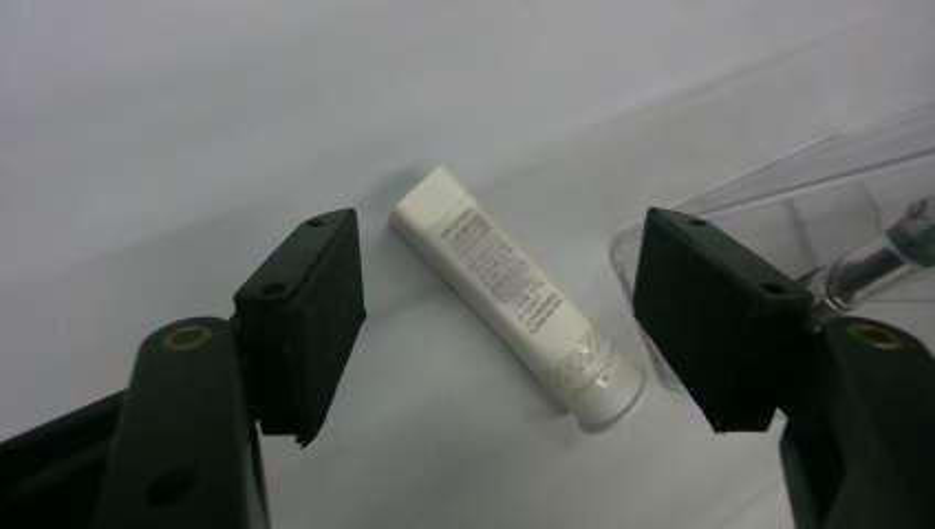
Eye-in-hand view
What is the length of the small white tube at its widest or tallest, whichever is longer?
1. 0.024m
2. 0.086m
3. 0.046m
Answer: 2.
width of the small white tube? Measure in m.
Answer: 0.021m
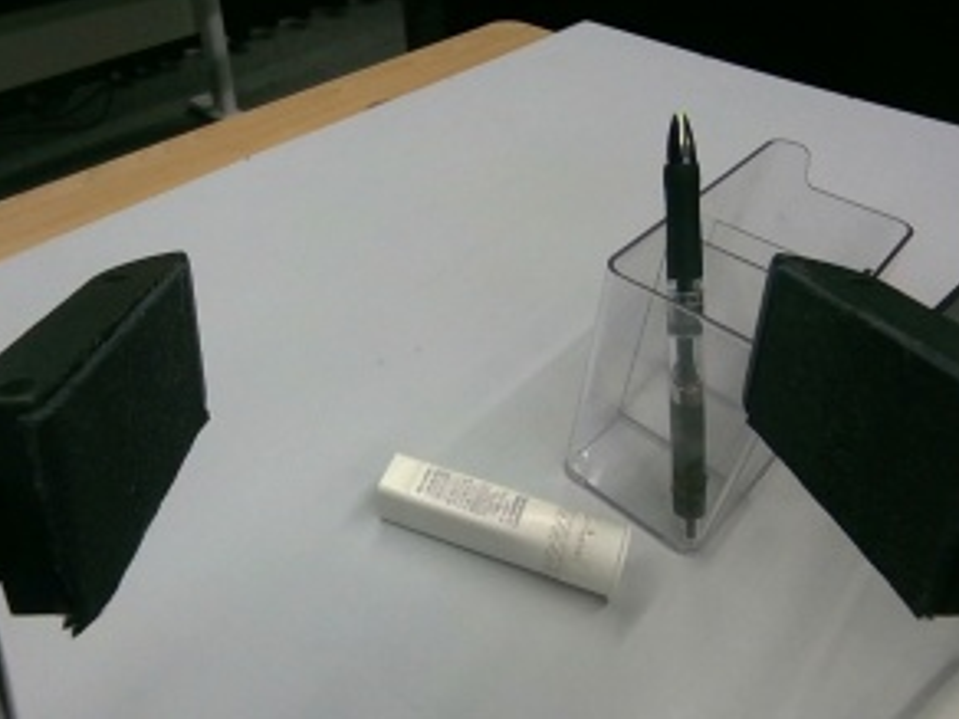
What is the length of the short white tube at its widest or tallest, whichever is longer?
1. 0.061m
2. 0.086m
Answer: 2.
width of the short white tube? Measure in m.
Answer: 0.024m
